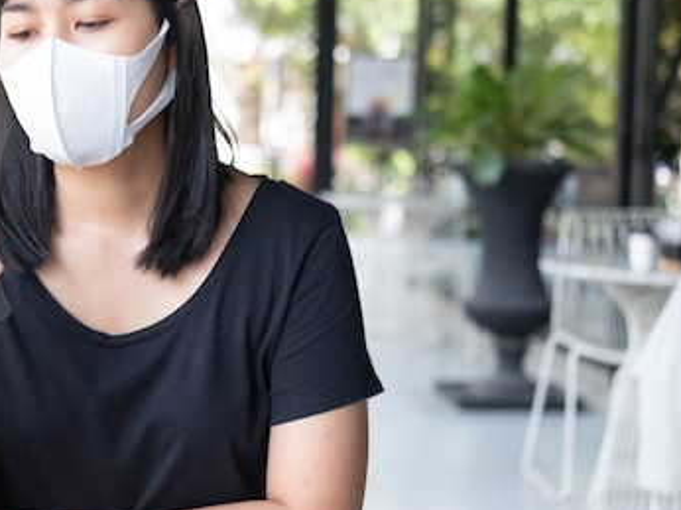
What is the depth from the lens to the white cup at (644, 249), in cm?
432.8
